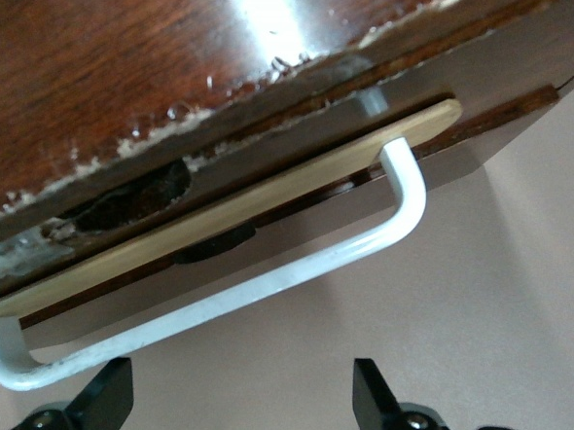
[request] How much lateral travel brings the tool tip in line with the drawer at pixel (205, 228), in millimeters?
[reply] 11 millimeters to the left
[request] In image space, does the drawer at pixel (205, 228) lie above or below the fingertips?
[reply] above
